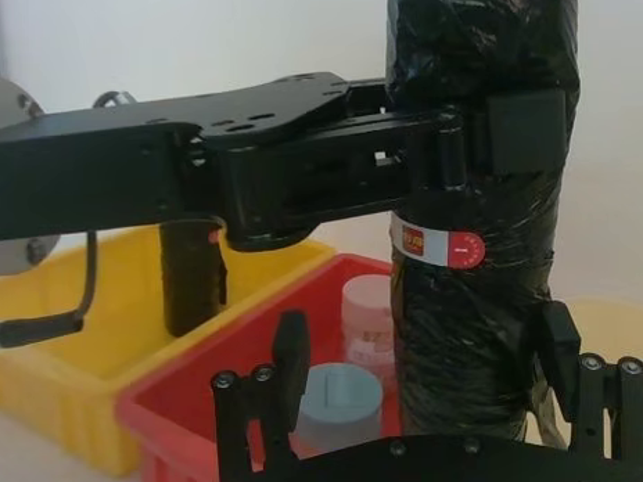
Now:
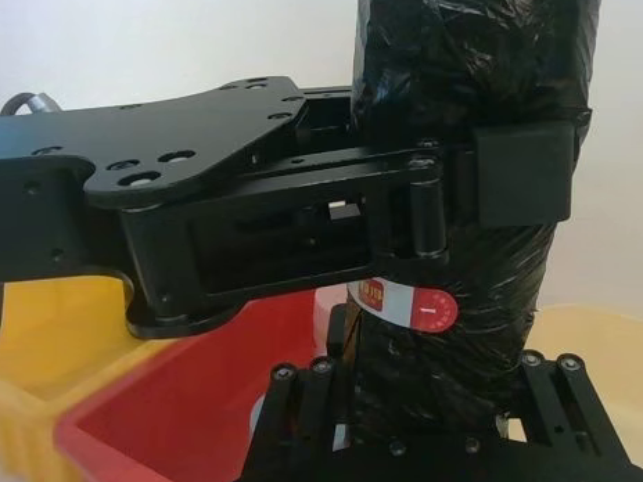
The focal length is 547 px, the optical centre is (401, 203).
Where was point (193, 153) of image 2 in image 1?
[273, 114]
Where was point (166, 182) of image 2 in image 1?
[259, 129]
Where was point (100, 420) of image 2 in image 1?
[155, 397]
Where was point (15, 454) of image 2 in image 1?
[75, 434]
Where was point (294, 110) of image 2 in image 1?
[342, 89]
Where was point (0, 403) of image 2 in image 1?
[60, 384]
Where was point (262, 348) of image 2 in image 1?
hidden
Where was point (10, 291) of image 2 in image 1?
[60, 293]
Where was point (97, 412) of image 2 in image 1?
[150, 390]
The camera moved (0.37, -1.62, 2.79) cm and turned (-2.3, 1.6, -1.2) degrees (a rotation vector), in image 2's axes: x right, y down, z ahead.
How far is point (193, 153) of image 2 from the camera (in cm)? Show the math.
In image 1: (273, 114)
Lens distortion: small
With the camera's turn undone = (273, 114) rotated by (2.3, -1.6, 1.2) degrees = (258, 88)
Disparity in x = 258 - 193 = 65 px
Pixels from centre = 258 - 401 = -143 px
Depth = (focal length * move right - pixels from centre * move ahead) / disparity = (547 * 0.37 - (-143) * 2.79) / 65 = (202.39 - (-398.97)) / 65 = 601.36 / 65 = 9.3 cm
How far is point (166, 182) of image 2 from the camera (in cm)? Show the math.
In image 1: (259, 129)
Lens distortion: small
With the camera's turn undone = (259, 129) rotated by (2.3, -1.6, 1.2) degrees = (243, 103)
Disparity in y = 103 - 182 = -79 px
Pixels from centre = 103 - 203 = -100 px
Depth = (focal length * move down - pixels from centre * move ahead) / disparity = (547 * (-1.62) - (-100) * 2.79) / (-79) = (-886.14 - (-279)) / (-79) = -607.14 / (-79) = 7.7 cm
